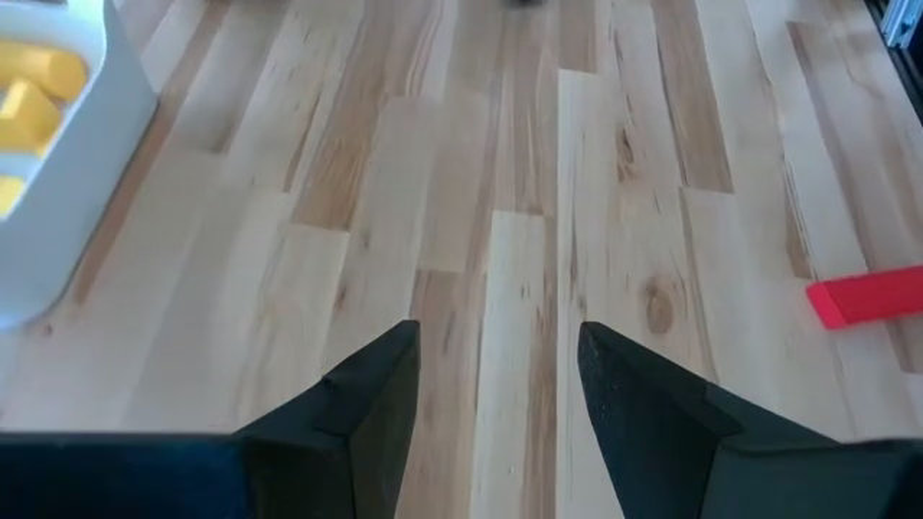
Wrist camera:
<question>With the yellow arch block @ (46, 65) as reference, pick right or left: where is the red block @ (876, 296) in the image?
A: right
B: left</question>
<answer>A</answer>
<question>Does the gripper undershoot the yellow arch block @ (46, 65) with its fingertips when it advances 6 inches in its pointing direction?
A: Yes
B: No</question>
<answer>A</answer>
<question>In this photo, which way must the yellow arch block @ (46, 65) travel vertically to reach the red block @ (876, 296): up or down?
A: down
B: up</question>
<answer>A</answer>
